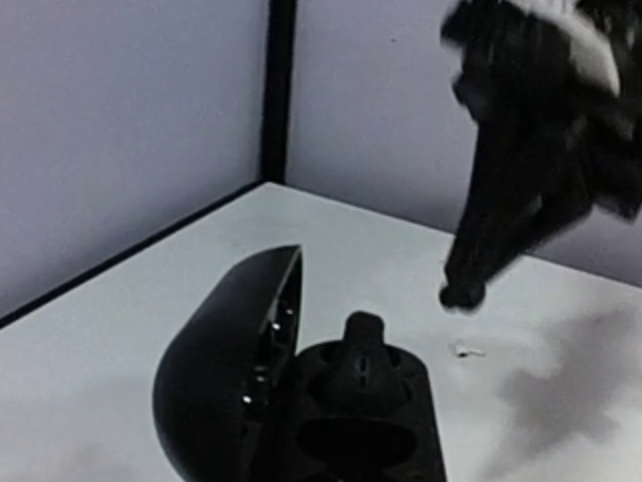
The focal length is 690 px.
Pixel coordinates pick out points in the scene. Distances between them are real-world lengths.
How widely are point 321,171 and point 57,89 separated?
0.472m

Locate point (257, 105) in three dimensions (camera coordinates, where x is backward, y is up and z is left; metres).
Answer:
(-1.003, 0.201, 0.095)

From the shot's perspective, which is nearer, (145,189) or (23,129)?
(23,129)

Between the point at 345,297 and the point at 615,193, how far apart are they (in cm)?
46.6

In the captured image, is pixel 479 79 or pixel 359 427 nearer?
pixel 359 427

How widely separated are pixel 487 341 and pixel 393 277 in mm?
151

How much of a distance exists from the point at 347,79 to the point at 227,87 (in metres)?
0.172

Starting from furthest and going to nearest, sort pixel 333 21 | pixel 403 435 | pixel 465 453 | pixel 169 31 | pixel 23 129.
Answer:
pixel 333 21 > pixel 169 31 > pixel 23 129 > pixel 465 453 > pixel 403 435

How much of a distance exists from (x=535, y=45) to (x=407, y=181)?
753mm

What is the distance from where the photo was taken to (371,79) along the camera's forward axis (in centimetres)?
93.9

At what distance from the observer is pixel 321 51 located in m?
0.959

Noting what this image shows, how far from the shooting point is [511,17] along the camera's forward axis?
0.215m

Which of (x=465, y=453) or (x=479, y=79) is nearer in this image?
(x=479, y=79)

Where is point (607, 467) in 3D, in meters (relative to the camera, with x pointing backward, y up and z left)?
(-0.519, -0.191, -0.236)

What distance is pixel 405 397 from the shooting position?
0.297 ft

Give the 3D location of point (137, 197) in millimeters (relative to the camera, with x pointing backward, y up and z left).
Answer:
(-824, 52, 227)

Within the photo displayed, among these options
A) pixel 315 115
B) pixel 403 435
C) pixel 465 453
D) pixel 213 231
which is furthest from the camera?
pixel 315 115

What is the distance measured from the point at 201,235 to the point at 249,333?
0.767 m

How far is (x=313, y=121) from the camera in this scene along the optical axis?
1.011 m

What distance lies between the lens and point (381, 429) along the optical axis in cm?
8.7

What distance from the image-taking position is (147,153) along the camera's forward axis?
816mm

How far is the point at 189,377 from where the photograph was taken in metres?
0.088

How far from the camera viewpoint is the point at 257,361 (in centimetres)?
9.2
